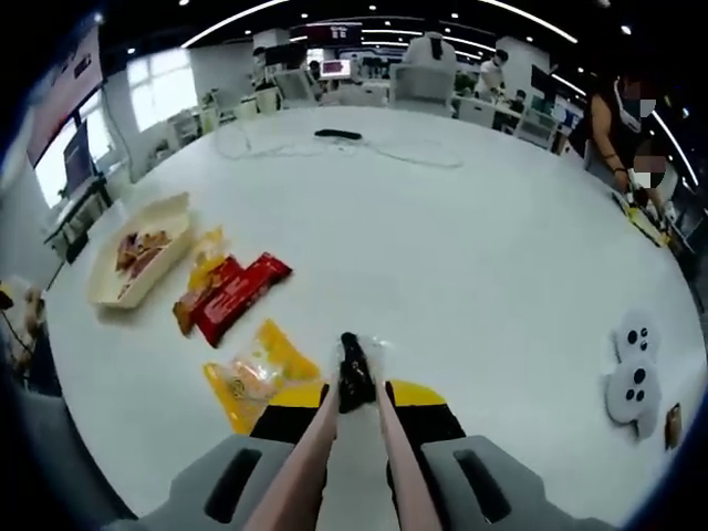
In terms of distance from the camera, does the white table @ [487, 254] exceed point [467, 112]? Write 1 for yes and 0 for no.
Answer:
0
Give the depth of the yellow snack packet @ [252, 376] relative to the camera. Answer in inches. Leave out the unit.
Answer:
5.4
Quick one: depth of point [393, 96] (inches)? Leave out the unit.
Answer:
51.7
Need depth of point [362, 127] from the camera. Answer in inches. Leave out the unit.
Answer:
20.6
